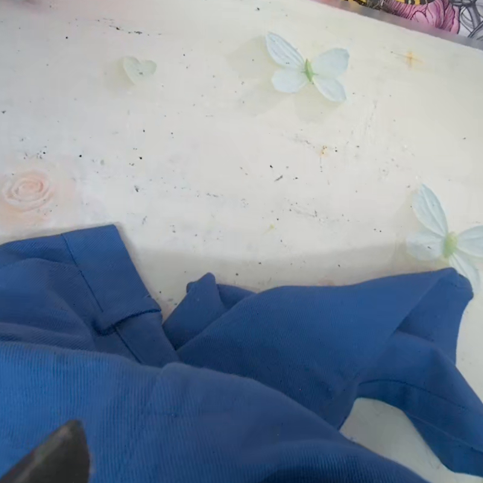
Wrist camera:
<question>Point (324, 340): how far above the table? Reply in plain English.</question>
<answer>Its height is 67 mm.</answer>
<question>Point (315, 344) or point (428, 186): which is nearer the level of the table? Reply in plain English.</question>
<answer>Point (428, 186) is lower.</answer>
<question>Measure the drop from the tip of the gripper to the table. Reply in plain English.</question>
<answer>I'd estimate 245 mm.</answer>
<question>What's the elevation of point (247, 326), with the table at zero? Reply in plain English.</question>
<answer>It's 57 mm up.</answer>
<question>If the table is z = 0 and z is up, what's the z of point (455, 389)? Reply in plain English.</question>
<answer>It's 68 mm up.</answer>
